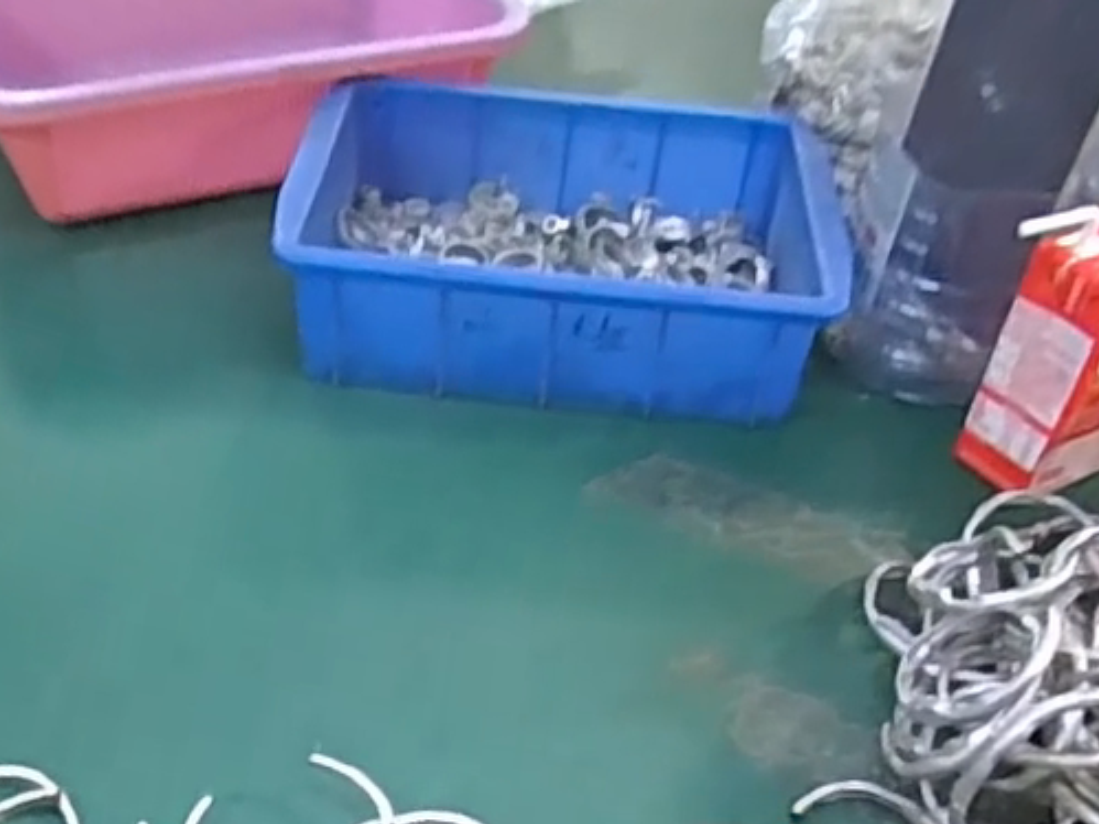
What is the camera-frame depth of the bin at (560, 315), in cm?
59.0
